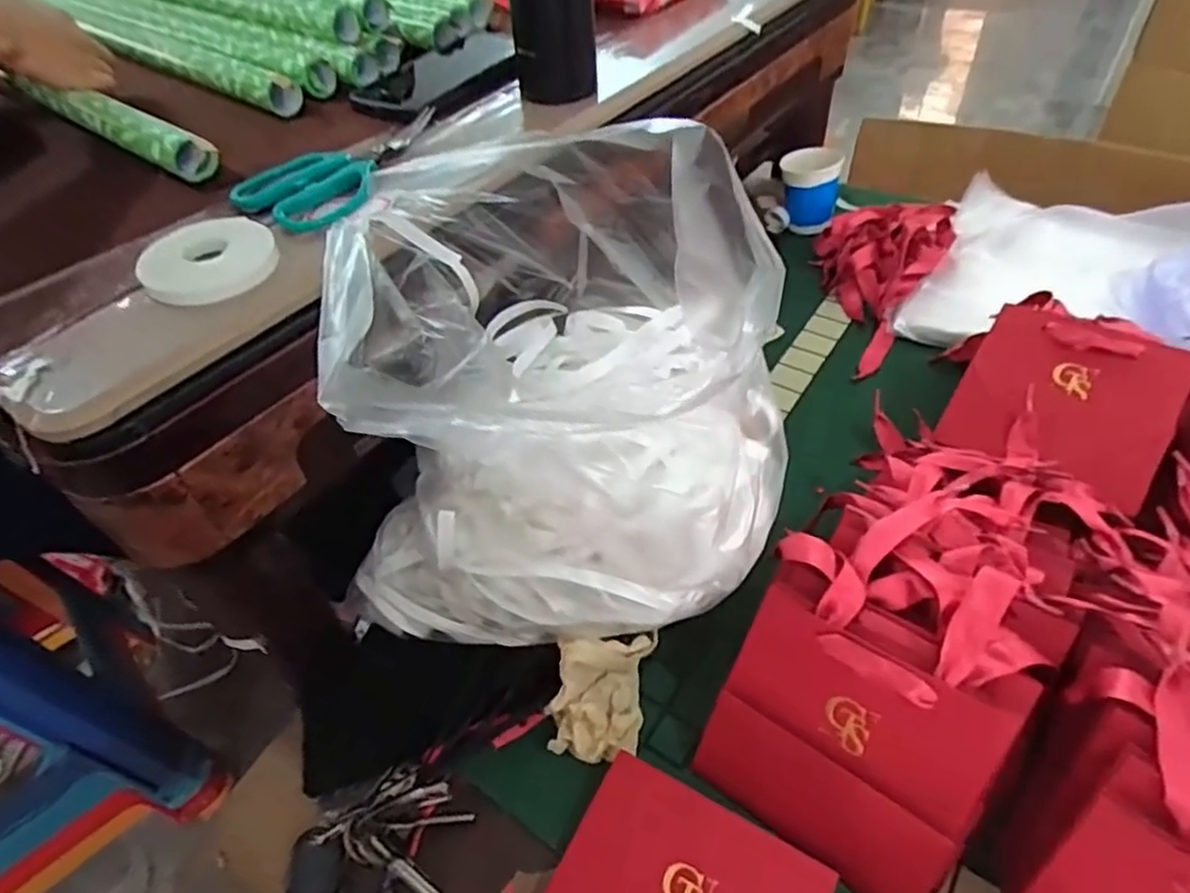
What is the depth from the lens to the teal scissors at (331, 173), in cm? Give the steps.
Opposite edges: (229, 196), (430, 121)
Real size across the line of sight ≈ 14.9 cm
Size in the image = √((430 − 229)² + (196 − 121)²) = 215 px
Focal length ≈ 690 px
Distance = focal length × real size ÷ size in the image = 690 × 14.9 ÷ 215 = 47.8 cm
